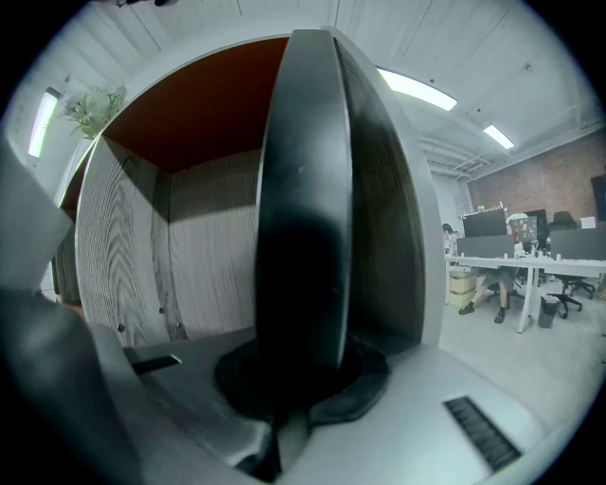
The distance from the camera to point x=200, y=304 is 16.3 cm.
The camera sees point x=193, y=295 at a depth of 16.3 cm.
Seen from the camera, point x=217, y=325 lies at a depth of 16.3 cm.
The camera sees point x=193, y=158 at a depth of 15.4 cm.
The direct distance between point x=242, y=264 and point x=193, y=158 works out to 16.7 cm.
